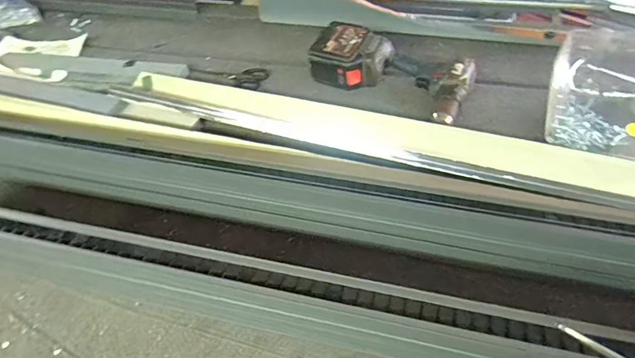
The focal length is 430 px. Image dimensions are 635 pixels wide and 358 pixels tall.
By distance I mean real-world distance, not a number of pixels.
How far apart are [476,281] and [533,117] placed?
0.325 m

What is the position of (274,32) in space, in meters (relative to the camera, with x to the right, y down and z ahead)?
(-0.101, -0.355, 1.021)

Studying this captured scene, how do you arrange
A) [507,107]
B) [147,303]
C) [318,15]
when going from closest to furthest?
[147,303]
[507,107]
[318,15]

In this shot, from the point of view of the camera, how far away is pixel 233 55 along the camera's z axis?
38.42 inches

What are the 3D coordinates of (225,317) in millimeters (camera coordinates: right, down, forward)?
(-103, 157, 510)

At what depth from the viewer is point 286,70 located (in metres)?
0.891

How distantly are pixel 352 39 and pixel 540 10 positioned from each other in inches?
54.95

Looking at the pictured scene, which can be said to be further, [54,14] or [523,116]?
[54,14]

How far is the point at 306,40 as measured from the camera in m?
0.978

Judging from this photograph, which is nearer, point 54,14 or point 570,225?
point 570,225

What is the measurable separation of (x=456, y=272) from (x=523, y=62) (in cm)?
56.8

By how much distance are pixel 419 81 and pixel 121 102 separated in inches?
21.21

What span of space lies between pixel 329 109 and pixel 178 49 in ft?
1.596

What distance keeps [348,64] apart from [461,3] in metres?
1.187

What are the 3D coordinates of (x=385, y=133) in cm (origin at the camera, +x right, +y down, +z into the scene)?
(10.9, -7.3, 66.7)

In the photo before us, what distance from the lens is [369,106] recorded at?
790mm

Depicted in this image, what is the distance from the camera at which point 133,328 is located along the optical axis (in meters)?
0.527

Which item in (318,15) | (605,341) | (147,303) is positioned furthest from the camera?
(318,15)

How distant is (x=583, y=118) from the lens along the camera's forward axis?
658 mm

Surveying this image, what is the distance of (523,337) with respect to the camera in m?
0.373

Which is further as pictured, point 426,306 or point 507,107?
point 507,107

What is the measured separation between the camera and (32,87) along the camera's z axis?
86.5 centimetres

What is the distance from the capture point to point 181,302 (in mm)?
536
